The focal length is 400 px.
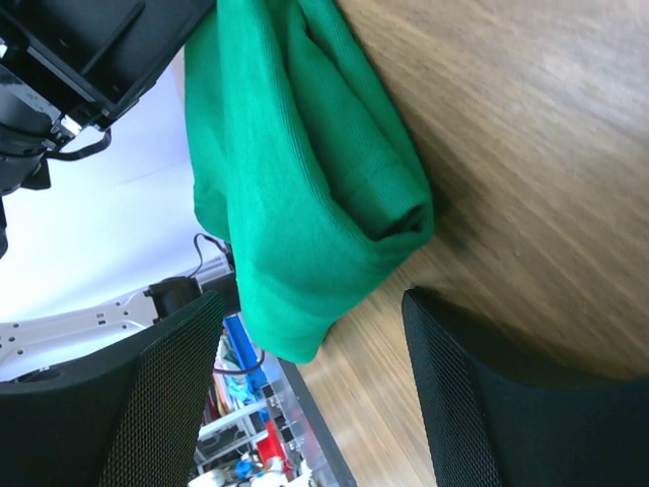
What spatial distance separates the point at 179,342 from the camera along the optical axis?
10.8 cm

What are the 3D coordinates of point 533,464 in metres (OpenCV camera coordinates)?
(0.032, 0.034, 0.061)

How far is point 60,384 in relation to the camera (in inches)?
2.60

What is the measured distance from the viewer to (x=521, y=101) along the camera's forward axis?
7.5 centimetres

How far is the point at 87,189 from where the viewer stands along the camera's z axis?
0.683 metres

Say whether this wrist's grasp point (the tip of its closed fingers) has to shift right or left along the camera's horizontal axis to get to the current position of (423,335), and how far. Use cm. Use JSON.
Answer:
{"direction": "right", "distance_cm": 3.5}

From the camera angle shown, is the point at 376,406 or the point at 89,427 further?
the point at 376,406

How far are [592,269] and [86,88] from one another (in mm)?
237

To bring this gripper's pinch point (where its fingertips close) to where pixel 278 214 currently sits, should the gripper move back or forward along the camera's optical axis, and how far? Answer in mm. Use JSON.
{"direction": "back", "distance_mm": 19}

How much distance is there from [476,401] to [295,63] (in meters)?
0.102

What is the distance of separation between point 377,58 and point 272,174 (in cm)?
4.5

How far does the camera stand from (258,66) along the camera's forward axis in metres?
0.121

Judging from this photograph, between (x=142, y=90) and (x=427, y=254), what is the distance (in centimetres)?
18.8

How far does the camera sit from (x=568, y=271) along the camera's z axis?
7.9cm

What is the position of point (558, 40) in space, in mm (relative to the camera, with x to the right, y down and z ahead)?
(38, -34, 64)

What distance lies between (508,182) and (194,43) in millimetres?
198

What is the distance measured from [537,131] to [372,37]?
0.057 metres

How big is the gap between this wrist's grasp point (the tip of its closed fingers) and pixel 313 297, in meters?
0.009

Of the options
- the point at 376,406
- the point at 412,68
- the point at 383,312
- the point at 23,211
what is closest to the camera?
the point at 412,68

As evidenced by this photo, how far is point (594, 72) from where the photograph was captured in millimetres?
61

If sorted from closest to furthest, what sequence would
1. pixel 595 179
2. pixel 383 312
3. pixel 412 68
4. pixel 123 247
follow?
pixel 595 179 < pixel 412 68 < pixel 383 312 < pixel 123 247

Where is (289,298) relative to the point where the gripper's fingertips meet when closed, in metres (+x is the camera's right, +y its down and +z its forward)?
(-0.010, 0.003, 0.021)

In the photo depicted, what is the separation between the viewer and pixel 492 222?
0.307 feet

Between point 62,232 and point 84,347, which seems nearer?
point 84,347

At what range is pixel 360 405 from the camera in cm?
27.4

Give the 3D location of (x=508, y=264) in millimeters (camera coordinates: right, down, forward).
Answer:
(43, 4, 94)
